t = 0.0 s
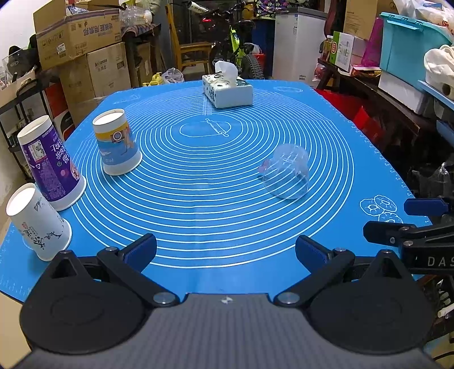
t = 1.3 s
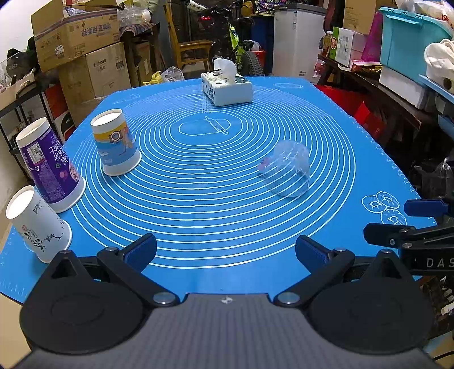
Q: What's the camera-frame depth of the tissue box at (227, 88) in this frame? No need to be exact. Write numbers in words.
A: Forty-two centimetres
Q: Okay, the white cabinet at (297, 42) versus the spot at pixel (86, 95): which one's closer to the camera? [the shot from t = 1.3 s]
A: The spot at pixel (86, 95)
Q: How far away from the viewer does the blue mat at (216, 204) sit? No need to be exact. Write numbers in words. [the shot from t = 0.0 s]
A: Twenty-five centimetres
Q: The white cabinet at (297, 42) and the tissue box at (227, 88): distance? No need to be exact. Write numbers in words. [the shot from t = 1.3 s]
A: One hundred twenty-two centimetres
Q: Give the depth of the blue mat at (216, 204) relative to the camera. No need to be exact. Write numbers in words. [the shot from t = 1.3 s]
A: Twenty-five centimetres
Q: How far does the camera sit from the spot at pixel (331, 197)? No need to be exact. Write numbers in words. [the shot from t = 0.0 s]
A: Twenty-six centimetres
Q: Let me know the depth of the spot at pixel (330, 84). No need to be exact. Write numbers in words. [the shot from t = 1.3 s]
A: One hundred fifteen centimetres
